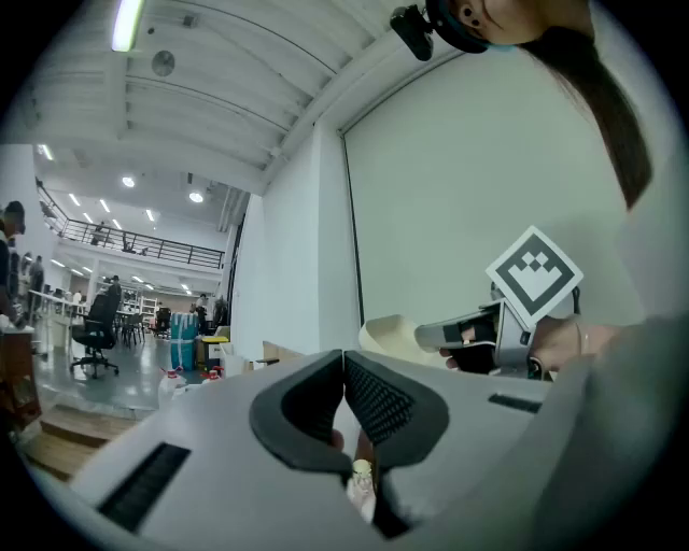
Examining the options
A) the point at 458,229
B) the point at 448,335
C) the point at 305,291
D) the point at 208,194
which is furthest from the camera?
the point at 208,194

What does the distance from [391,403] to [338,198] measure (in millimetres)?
964

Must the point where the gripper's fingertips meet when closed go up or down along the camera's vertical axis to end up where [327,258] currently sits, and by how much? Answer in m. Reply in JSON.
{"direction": "up", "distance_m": 0.118}

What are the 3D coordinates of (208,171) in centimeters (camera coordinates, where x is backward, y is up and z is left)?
(-134.2, 115.3, 152.5)

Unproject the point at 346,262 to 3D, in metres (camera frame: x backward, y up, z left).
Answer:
(-0.802, 0.055, -0.015)

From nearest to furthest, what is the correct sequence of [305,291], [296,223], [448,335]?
[448,335], [305,291], [296,223]

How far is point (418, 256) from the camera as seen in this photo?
2.002 ft

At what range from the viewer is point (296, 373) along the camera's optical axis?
0.075m

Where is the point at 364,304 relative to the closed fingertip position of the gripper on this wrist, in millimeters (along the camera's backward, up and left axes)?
(-647, -93, -93)

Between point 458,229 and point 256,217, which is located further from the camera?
point 256,217

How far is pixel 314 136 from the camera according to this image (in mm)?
1043

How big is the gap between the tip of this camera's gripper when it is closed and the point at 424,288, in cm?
54.9

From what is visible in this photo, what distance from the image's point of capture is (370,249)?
31.00 inches

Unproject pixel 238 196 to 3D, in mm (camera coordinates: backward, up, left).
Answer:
(-4975, 2790, 3788)

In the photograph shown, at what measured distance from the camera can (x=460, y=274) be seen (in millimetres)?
488

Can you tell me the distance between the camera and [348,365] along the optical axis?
3.85 inches

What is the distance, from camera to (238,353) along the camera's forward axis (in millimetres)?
1679

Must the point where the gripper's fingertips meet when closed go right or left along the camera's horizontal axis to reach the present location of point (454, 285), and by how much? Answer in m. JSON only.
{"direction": "right", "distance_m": 0.378}

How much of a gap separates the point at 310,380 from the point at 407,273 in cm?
62.4

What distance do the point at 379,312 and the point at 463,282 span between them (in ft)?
1.171

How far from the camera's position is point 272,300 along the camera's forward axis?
1026mm

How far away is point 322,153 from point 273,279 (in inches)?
35.35

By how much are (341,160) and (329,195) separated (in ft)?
1.443

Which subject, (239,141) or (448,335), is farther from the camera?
(239,141)

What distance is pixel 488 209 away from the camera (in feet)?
1.443

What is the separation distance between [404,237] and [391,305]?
0.297m
